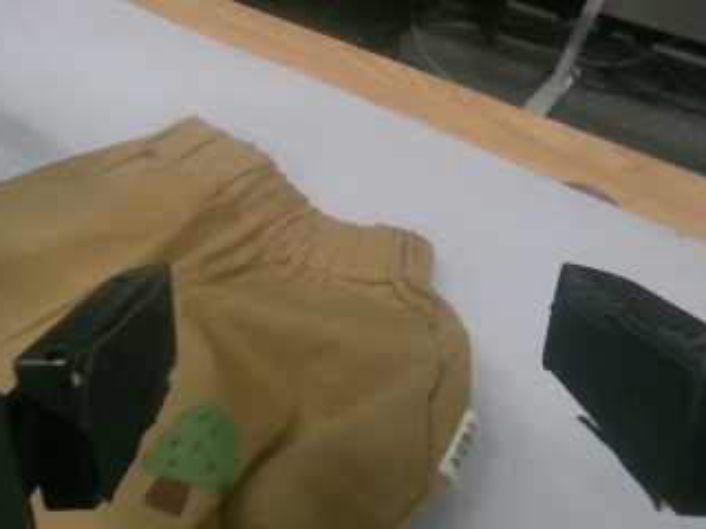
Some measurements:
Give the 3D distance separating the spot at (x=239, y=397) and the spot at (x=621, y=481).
149 millimetres
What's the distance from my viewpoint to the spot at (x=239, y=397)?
152 millimetres
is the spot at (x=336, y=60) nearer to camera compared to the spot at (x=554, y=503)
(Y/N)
N
